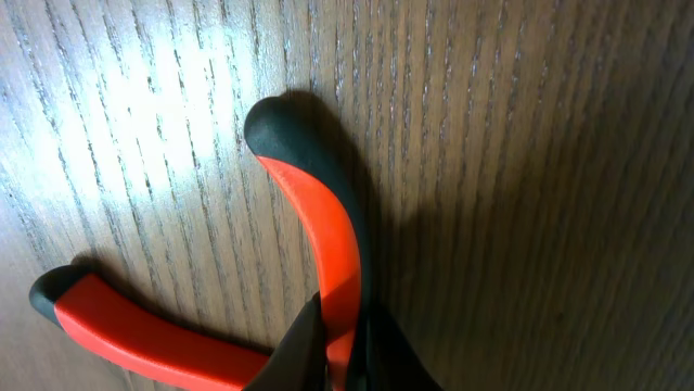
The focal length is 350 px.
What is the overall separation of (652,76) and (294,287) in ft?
0.30

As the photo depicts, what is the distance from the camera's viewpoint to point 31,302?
9.3 centimetres

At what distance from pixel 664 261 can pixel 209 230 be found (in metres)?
0.11

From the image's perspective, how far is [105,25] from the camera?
2.71 inches

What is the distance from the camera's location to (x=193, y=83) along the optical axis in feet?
0.24

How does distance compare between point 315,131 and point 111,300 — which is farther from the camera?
point 111,300

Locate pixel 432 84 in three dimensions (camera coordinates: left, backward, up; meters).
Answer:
(-0.016, -0.070, 0.022)

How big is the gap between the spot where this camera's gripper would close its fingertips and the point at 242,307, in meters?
0.03

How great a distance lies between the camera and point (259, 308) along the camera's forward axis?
97 millimetres

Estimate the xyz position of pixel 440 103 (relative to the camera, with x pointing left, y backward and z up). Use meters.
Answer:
(-0.018, -0.071, 0.019)

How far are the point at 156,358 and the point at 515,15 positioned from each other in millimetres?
119

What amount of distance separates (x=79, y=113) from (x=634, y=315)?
14.3cm

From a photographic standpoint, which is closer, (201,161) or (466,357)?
(201,161)

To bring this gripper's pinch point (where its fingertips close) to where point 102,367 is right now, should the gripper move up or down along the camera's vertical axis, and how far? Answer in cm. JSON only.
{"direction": "down", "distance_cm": 2.2}

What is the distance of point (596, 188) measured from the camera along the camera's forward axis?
0.08 meters

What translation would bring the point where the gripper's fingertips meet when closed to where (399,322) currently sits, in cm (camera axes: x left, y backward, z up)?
(-1.5, 0.0, -0.1)

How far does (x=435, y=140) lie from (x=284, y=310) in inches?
2.38

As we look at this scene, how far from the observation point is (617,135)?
0.235 feet

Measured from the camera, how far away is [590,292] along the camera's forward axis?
8.8 centimetres

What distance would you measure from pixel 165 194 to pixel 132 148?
13 mm

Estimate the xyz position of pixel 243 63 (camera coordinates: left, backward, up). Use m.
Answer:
(0.021, -0.070, 0.026)

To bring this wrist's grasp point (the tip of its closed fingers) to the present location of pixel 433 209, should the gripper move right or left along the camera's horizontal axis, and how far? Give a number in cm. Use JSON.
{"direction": "right", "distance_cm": 2.0}

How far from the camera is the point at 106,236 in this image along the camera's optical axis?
9.0 centimetres

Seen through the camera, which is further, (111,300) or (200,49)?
(111,300)

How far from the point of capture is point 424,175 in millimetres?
78
